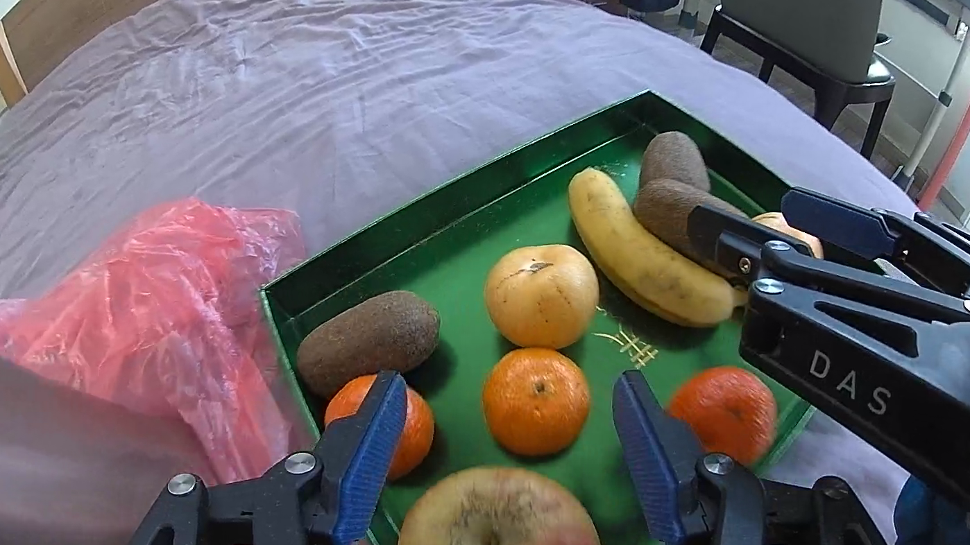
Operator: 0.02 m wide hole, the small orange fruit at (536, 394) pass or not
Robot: no
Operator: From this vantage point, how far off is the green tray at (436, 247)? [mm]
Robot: Roughly 247 mm.
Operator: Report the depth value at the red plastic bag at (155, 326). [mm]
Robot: Looks like 168 mm.
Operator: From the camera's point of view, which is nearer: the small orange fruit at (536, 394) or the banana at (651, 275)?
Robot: the small orange fruit
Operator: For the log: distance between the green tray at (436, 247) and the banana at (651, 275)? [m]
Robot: Looks like 0.123 m.
